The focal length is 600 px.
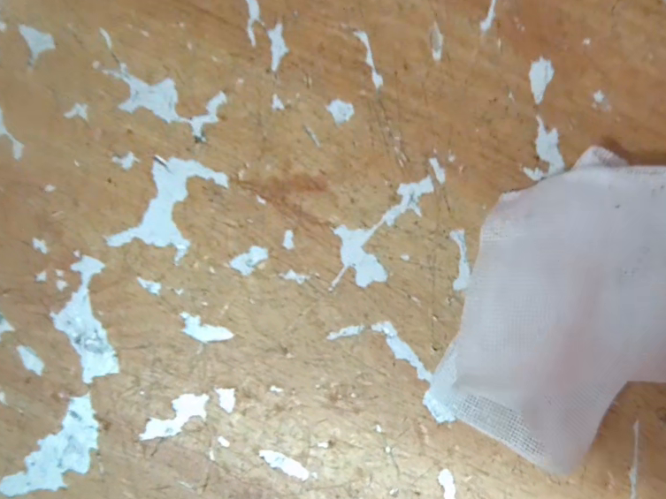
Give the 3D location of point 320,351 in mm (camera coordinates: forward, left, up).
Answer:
(168, 2, -26)

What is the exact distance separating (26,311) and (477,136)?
132 mm

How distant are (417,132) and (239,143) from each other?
4.7 cm

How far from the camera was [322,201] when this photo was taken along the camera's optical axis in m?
0.168

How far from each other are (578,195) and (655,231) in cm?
2.1

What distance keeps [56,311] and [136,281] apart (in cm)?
2.5

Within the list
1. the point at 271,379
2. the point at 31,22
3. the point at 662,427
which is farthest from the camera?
the point at 31,22

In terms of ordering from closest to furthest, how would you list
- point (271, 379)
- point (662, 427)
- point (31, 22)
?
point (662, 427) < point (271, 379) < point (31, 22)

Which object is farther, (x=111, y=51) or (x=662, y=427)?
(x=111, y=51)

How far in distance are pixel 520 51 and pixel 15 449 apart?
17.4cm

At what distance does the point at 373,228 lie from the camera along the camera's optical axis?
163mm

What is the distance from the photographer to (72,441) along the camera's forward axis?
0.193m

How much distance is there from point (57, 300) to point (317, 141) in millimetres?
84

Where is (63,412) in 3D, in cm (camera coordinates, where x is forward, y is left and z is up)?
(19.4, 7.1, -4.4)

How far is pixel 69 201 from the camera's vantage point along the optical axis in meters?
0.192

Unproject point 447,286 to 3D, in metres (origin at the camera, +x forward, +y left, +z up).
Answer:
(0.156, -0.030, -0.009)

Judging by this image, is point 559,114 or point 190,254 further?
point 190,254

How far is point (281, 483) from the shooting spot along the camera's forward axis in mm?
173

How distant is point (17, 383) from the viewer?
198mm

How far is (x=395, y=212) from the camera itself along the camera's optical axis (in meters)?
0.161

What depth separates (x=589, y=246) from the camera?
138 millimetres

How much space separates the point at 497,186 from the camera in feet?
0.498

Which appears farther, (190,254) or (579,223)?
(190,254)
